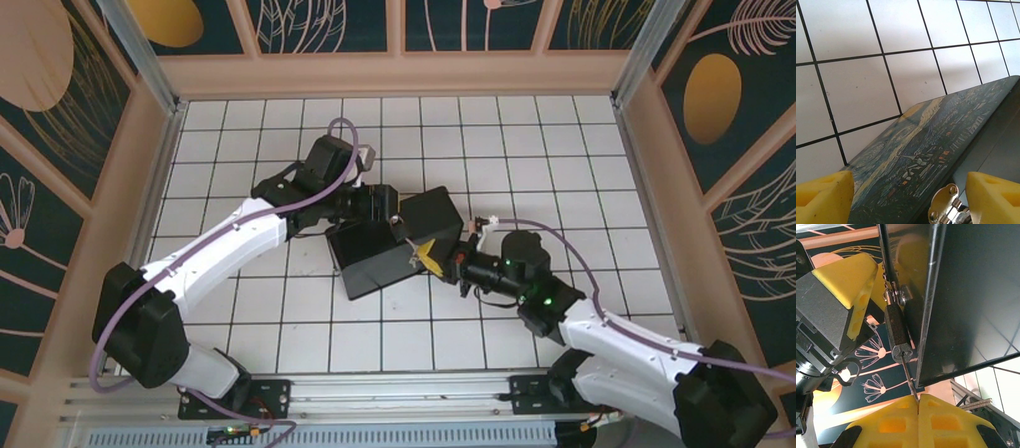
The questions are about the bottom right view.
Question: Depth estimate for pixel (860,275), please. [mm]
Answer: About 129 millimetres from the camera.

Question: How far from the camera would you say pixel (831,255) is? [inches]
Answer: Maybe 29.1 inches.

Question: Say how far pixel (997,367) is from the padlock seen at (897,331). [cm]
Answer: Roughly 30.3 centimetres.

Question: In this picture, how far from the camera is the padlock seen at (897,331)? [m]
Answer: Looks like 0.129 metres.

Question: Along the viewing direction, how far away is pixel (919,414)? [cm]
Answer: That's 7.1 centimetres.

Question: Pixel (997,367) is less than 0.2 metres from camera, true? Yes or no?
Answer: No

